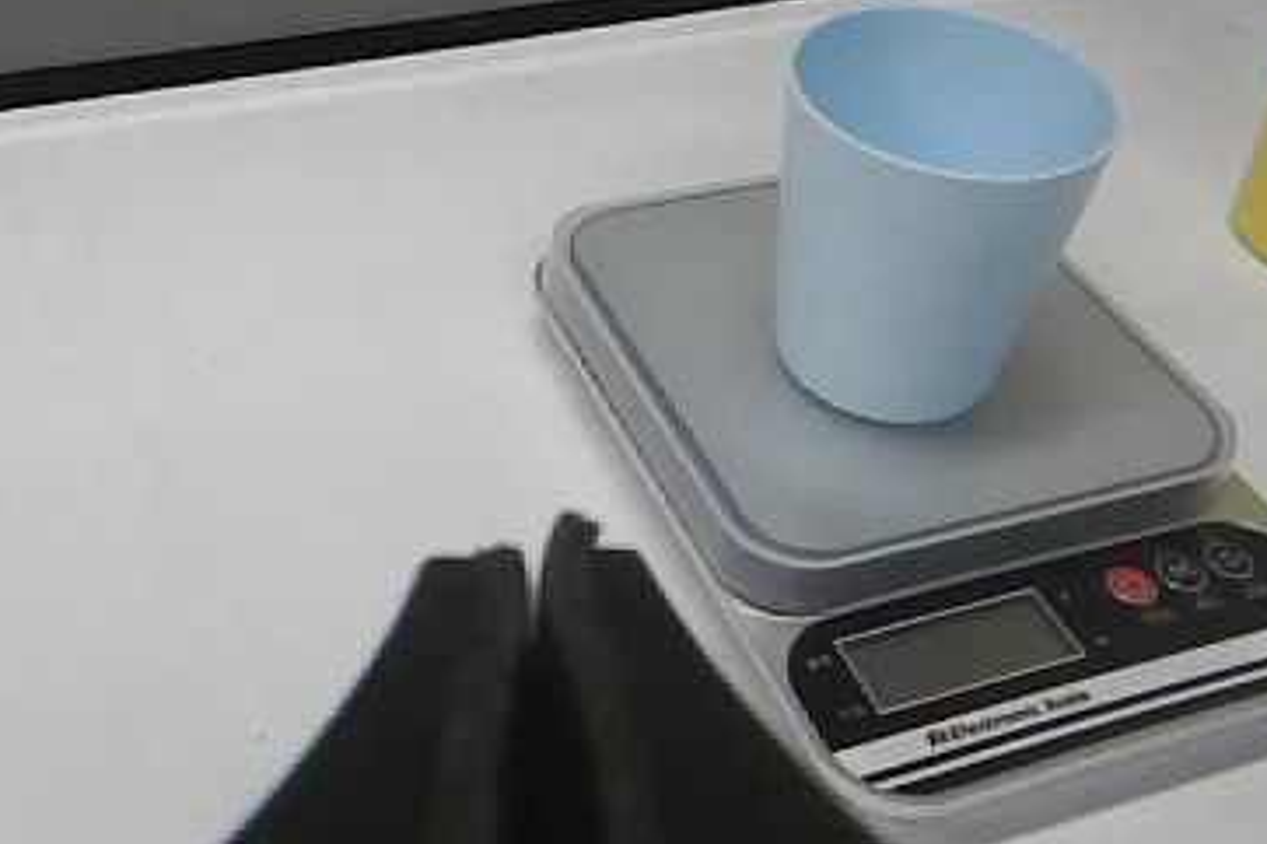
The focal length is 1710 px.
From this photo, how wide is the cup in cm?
6.4 cm

